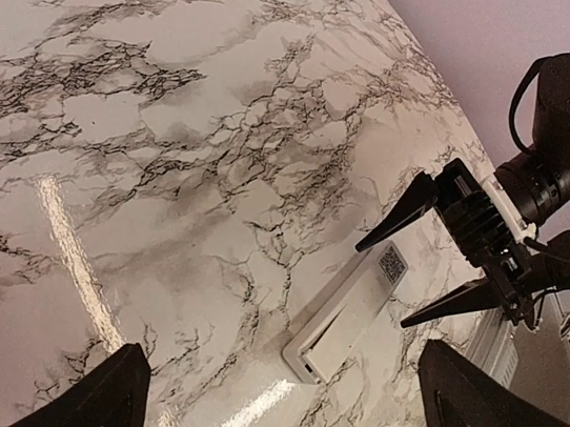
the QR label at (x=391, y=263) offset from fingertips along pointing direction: 7.1 in
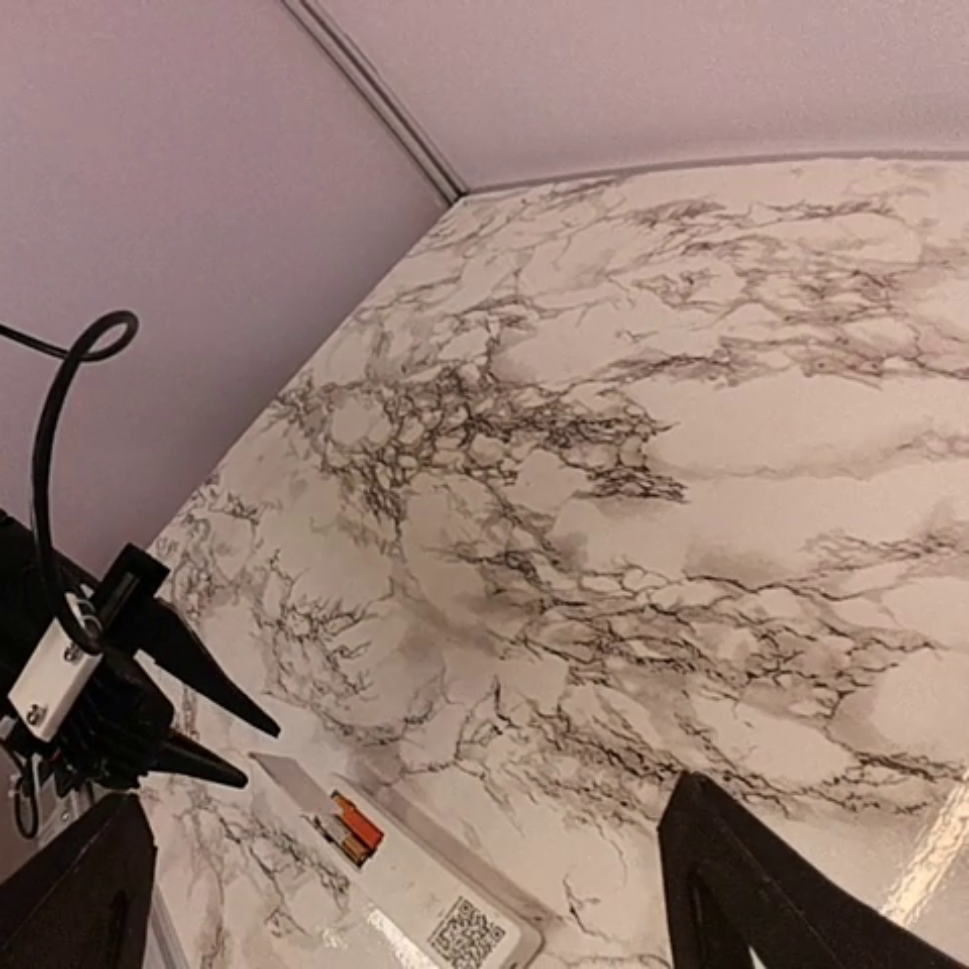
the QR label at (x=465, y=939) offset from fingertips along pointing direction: 2.7 in
